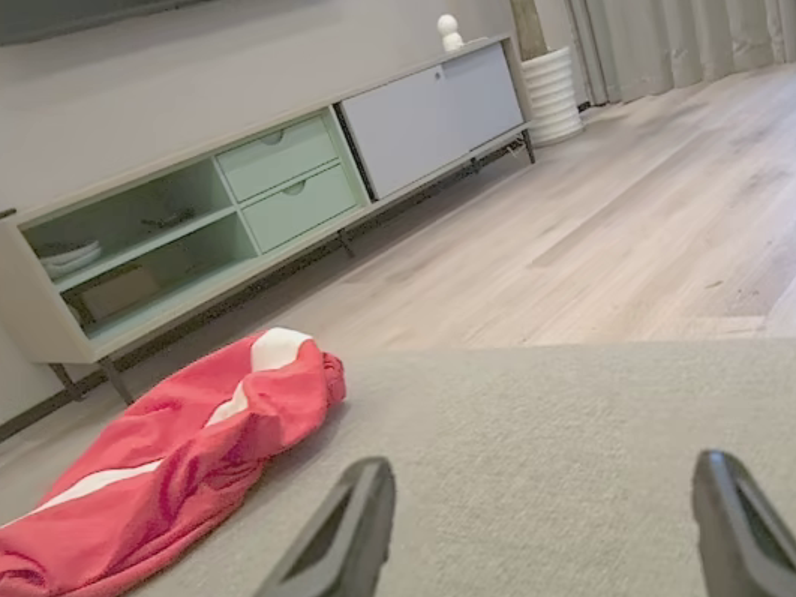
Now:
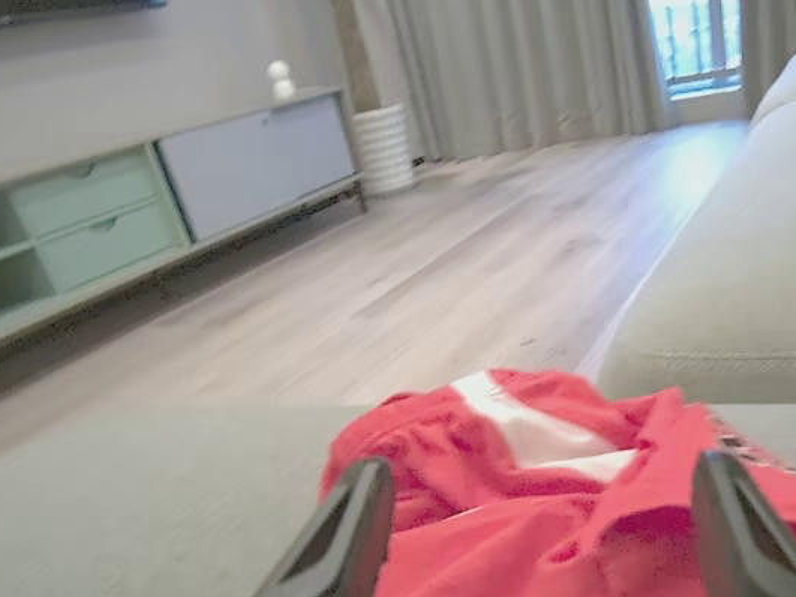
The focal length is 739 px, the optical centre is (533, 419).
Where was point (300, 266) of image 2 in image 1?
[473, 219]
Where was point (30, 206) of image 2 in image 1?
[231, 173]
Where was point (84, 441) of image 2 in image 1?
hidden
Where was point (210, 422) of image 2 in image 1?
[429, 362]
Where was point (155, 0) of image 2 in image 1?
out of view
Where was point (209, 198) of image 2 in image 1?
[386, 156]
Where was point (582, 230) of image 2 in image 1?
[766, 163]
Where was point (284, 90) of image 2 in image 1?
[453, 43]
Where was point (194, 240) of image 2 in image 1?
[374, 199]
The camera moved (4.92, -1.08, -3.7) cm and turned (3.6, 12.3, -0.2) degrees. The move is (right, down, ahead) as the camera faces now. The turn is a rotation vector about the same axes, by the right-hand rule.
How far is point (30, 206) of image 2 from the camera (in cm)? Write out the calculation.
Match in image 1: (231, 173)
Lens distortion: too large to triangulate
Depth by eye ≈ 188.6 cm
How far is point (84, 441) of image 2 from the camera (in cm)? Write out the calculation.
Match in image 1: hidden, so can't triangulate
Depth by eye ≈ 52.4 cm
